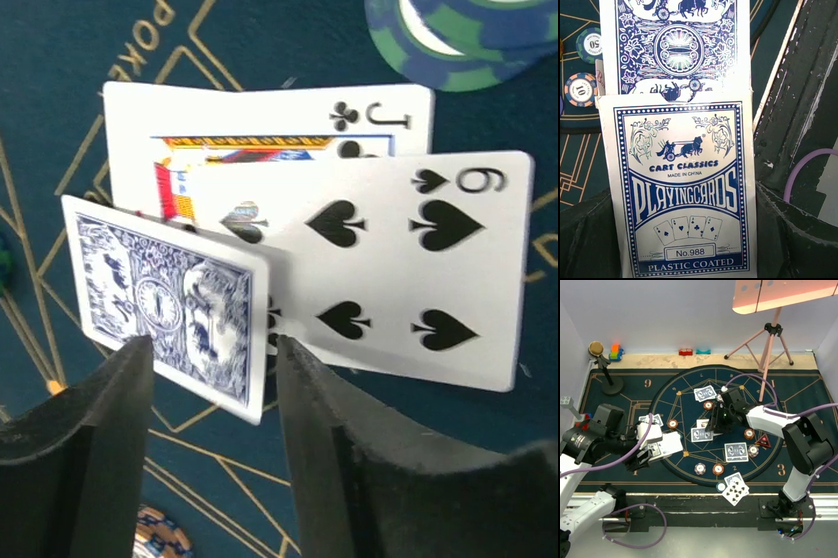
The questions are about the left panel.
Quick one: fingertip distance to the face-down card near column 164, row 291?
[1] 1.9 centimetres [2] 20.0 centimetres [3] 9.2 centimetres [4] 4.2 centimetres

[4] 4.2 centimetres

